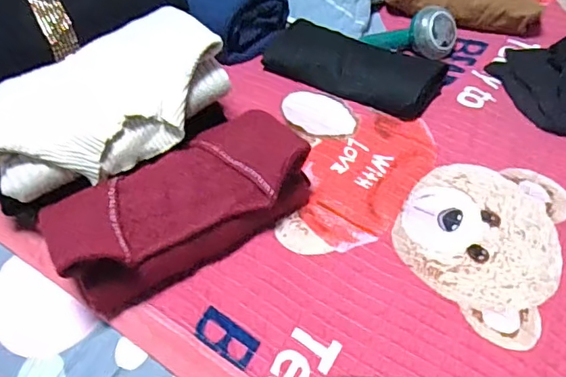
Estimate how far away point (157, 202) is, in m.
0.514
